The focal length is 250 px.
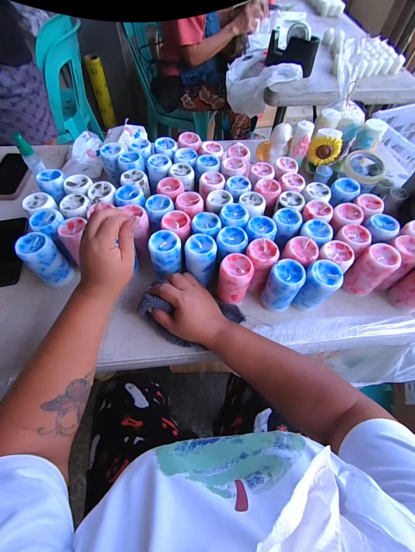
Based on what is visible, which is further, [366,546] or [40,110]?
[40,110]

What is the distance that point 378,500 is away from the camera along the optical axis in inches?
6.72

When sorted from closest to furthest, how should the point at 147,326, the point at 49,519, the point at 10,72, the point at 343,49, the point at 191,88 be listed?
the point at 49,519 < the point at 147,326 < the point at 343,49 < the point at 10,72 < the point at 191,88

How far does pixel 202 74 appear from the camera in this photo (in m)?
1.18

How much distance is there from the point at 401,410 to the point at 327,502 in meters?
0.64

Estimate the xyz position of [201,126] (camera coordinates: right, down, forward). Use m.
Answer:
(-0.033, -0.823, 1.359)

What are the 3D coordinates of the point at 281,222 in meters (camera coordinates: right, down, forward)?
(0.126, -0.092, 0.419)

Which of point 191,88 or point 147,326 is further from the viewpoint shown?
point 191,88

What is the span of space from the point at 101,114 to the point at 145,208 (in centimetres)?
192.9

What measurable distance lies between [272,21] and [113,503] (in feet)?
5.60

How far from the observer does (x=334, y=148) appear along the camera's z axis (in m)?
0.57

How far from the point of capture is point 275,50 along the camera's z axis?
3.051ft

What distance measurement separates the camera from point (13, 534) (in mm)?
181

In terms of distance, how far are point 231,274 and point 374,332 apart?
10.74 inches

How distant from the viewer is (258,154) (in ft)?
2.07

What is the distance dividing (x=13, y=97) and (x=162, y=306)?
902 mm

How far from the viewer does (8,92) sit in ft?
2.45

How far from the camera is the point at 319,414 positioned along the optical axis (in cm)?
30.7

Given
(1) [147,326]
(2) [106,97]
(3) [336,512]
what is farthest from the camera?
(2) [106,97]

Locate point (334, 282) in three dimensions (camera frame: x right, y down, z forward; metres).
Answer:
(0.184, 0.010, 0.357)

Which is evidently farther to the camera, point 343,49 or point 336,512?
point 343,49

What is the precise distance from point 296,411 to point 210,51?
1442 mm

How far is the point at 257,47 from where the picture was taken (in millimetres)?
1053
